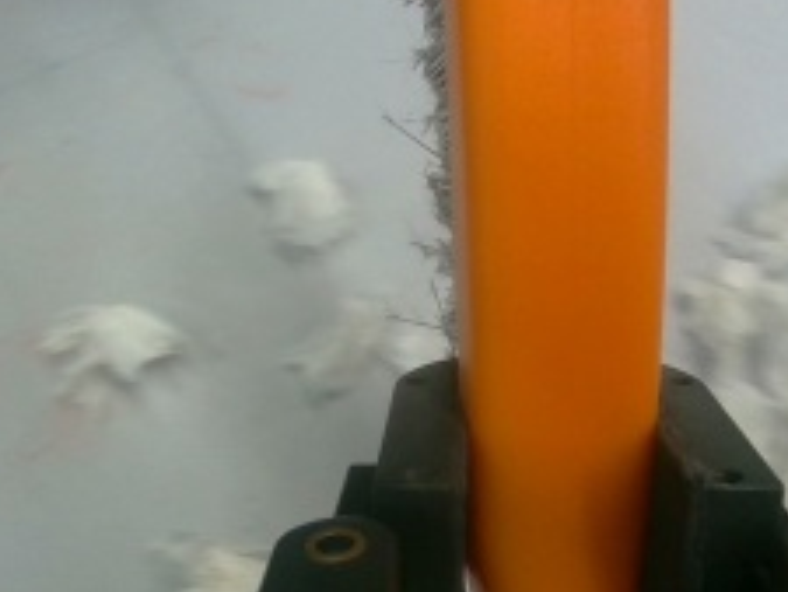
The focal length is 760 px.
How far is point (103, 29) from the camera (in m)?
0.313
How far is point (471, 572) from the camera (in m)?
0.094
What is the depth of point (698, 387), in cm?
10.0
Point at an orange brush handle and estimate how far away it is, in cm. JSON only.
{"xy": [555, 26], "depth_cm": 7.5}
